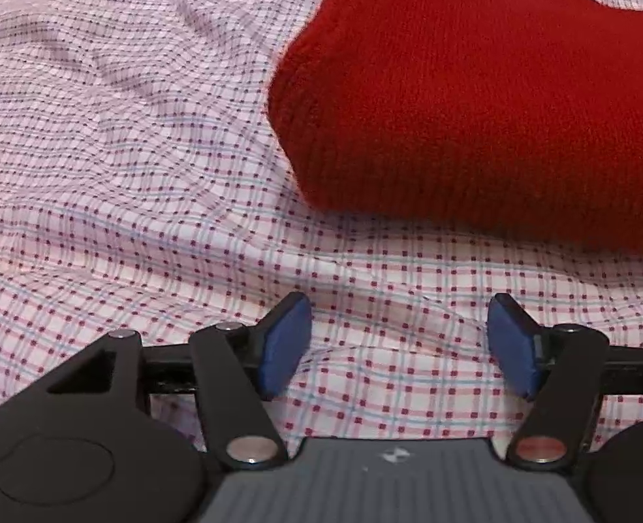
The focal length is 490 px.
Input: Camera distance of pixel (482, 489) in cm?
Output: 5.5
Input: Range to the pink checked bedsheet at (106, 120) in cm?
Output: 22.8
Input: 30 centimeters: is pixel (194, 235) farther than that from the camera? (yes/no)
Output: No
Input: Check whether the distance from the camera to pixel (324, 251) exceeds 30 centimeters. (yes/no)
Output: No
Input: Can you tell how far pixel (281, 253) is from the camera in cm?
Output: 17.0
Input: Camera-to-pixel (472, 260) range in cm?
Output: 17.5
